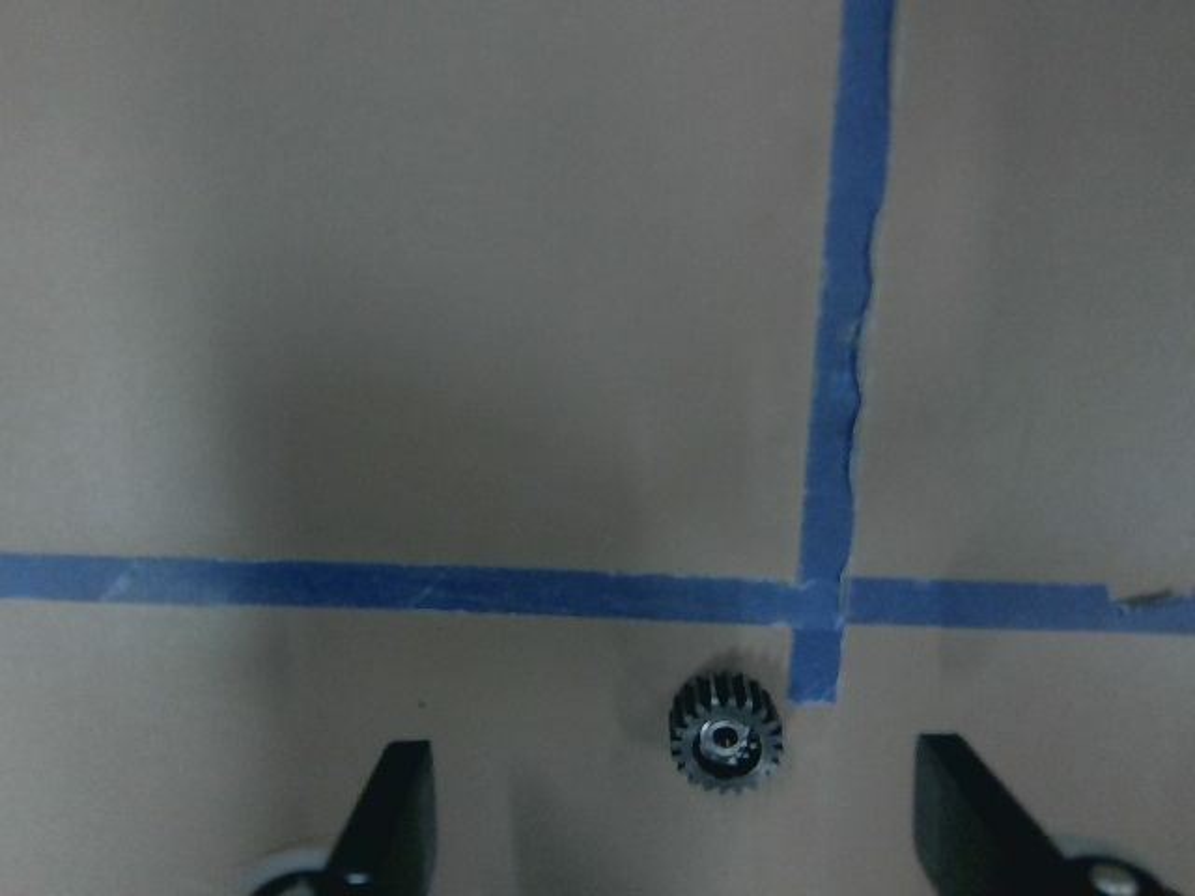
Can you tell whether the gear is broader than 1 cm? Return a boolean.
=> True
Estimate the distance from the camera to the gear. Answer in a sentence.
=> The camera depth at the gear is 17.0 cm.
